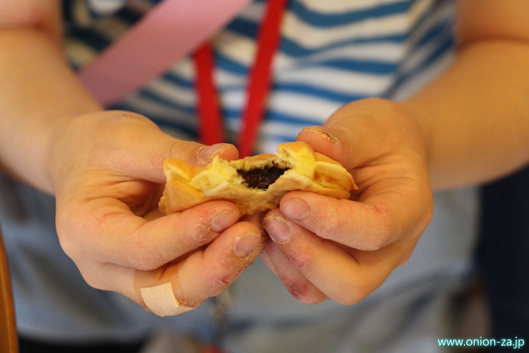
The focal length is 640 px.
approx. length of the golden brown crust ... 81 millimeters.
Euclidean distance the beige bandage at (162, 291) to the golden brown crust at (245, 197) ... 56 millimeters.
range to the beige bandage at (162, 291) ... 287 millimeters.
